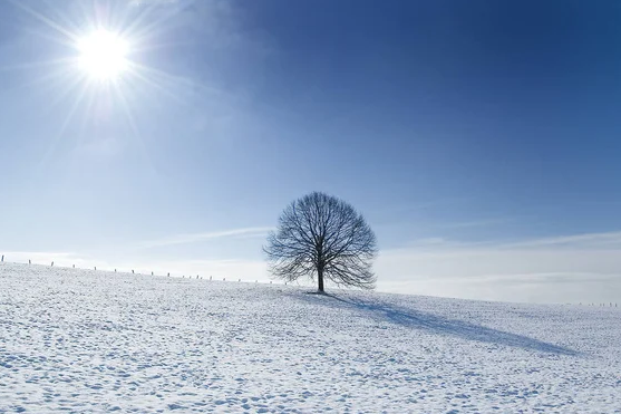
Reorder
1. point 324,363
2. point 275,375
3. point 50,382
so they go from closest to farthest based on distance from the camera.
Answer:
1. point 50,382
2. point 275,375
3. point 324,363

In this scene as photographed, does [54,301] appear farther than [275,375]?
Yes

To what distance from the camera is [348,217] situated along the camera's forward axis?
2017 inches

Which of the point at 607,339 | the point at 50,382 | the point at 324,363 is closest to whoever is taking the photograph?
the point at 50,382

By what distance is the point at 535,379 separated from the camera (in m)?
19.4

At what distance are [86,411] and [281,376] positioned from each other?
7164mm

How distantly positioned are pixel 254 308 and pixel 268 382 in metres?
19.3

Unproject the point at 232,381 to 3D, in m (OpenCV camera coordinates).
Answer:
(-2.68, 5.99, 15.06)

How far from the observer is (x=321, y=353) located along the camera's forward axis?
21.3 meters

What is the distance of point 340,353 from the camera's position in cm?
2178

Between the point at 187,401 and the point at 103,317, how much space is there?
45.1ft

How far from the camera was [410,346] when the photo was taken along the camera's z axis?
83.2ft

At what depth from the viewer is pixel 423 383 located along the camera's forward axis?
17.2 m

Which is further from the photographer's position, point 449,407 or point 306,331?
point 306,331

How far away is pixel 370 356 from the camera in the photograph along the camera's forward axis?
2159 cm

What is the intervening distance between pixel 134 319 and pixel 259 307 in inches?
479

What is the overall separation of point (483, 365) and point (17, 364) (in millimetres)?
19814

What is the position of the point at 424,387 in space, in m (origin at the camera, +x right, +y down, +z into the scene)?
(4.25, 6.78, 16.48)

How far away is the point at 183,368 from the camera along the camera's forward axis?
16030 mm

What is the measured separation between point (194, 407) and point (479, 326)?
31.4 meters

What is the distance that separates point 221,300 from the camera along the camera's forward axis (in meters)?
37.3

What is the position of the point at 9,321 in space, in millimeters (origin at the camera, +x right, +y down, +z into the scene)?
(-13478, 5158, 19507)

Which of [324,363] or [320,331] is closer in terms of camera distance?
[324,363]
